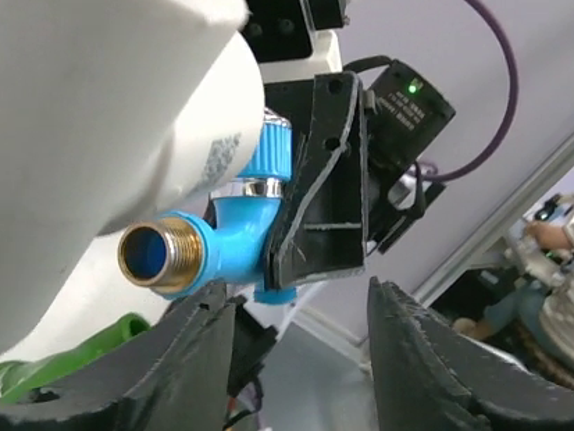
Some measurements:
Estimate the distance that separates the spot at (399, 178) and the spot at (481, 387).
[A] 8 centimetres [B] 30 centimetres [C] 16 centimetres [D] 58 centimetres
[B]
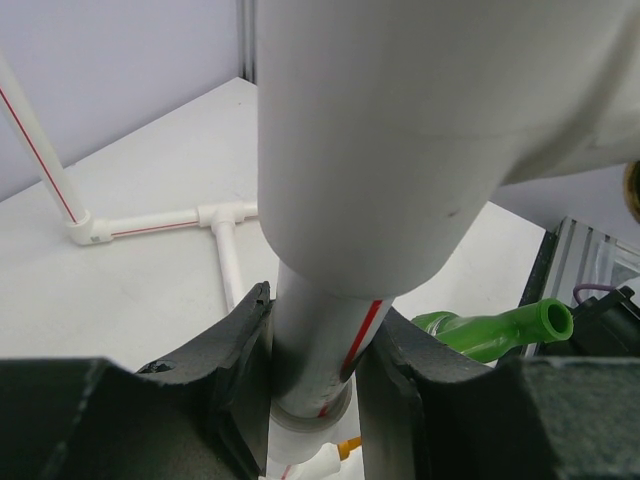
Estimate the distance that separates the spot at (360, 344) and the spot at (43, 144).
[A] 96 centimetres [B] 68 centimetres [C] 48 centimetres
[C]
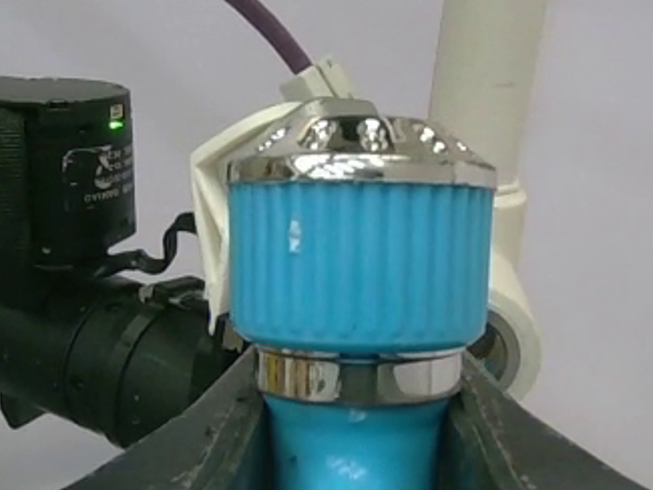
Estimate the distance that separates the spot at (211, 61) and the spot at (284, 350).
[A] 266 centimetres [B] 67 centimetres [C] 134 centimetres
[B]
